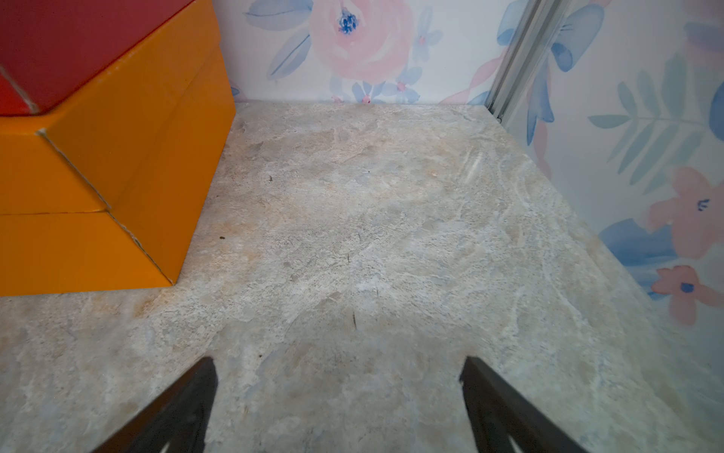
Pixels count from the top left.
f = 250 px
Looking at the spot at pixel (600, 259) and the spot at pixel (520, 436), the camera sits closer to the spot at pixel (520, 436).
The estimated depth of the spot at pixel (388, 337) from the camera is 6.6 inches.
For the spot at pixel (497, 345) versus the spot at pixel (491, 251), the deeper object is the spot at pixel (491, 251).
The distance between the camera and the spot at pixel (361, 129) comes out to 13.0 inches.
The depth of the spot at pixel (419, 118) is 14.0 inches.
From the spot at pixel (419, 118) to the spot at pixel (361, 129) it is 3.6 inches.
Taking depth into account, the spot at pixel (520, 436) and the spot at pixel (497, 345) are 4.6 inches apart.
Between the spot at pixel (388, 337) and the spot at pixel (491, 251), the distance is 4.6 inches.
